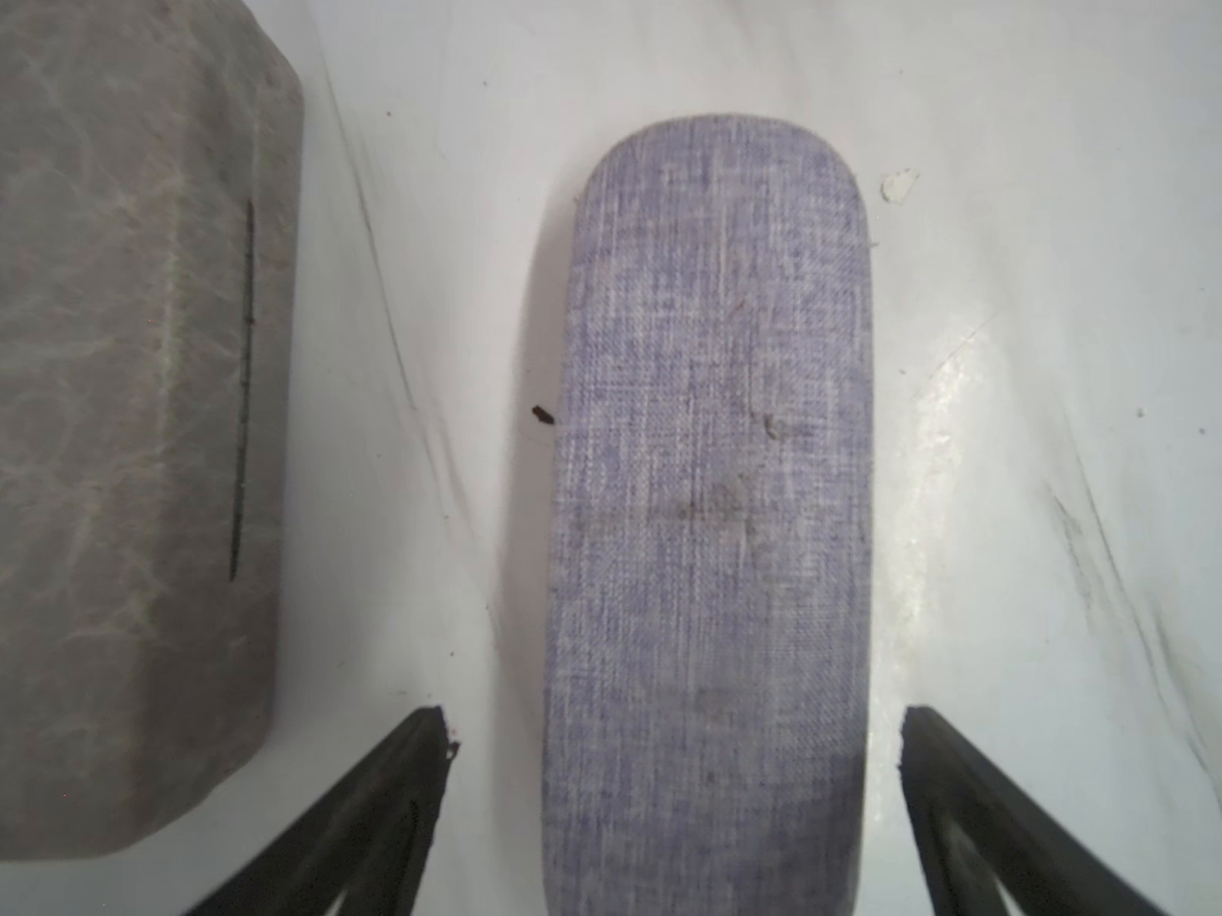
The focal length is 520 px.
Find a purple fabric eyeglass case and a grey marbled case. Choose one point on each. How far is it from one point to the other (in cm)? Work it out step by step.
Purple fabric eyeglass case: at (711, 478), depth ≈ 8.8 cm
Grey marbled case: at (105, 398), depth ≈ 9.3 cm
Offset in the image plane ≈ 10.9 cm
Depth offset = 9.3 - 8.8 = 0.5 cm
Straight-line distance = sqrt(offset in the image plane^2 + depth offset^2) = sqrt(10.9^2 + 0.5^2) = 10.9 cm
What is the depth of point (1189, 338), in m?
0.129
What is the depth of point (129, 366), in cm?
9.3
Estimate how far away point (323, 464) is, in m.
0.125
